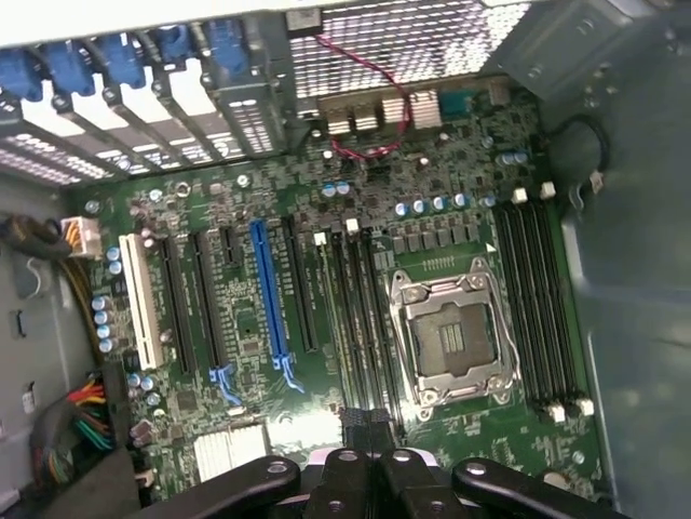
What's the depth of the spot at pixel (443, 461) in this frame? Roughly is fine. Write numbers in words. twenty-nine centimetres
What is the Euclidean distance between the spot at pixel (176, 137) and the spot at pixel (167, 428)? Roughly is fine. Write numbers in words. nineteen centimetres
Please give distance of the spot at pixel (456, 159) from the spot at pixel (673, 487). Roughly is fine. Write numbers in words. twenty-four centimetres
